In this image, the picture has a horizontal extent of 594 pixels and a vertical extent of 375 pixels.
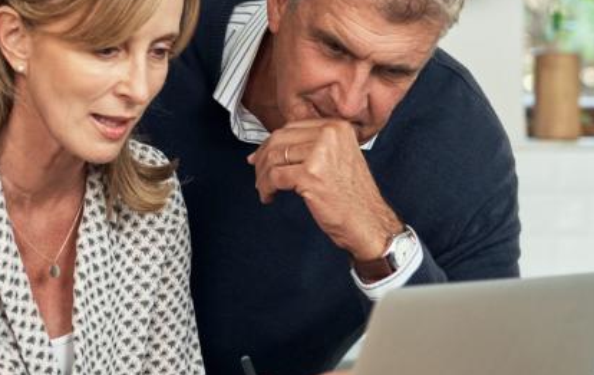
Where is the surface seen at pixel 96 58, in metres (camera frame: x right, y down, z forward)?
(-0.21, -0.13, 2.02)

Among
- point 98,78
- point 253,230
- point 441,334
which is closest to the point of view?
point 441,334

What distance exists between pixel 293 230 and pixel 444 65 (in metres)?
0.32

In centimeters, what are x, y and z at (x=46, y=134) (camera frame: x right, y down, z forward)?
(-27, -6, 212)

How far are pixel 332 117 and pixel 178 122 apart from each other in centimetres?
33

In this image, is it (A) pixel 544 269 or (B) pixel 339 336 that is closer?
(B) pixel 339 336

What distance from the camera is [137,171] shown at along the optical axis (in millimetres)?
2217

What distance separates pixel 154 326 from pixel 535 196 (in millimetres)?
2326

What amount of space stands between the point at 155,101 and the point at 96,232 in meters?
0.45

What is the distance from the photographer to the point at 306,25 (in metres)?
2.28

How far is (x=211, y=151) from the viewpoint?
8.34ft

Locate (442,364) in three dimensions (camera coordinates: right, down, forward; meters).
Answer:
(0.13, 0.15, 1.70)

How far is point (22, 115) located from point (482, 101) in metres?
0.79

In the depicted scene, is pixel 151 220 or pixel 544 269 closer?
pixel 151 220

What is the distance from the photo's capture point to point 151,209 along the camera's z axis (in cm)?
221

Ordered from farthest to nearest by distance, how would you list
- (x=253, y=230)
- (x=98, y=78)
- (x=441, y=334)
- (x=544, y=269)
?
(x=544, y=269) > (x=253, y=230) > (x=98, y=78) > (x=441, y=334)

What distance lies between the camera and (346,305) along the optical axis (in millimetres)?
2566

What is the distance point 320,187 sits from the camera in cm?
214

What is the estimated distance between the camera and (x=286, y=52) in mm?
2314

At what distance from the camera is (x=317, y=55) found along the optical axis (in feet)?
7.45

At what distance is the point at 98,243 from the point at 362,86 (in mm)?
359

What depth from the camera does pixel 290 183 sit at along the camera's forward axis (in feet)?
7.12

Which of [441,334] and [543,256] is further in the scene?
[543,256]
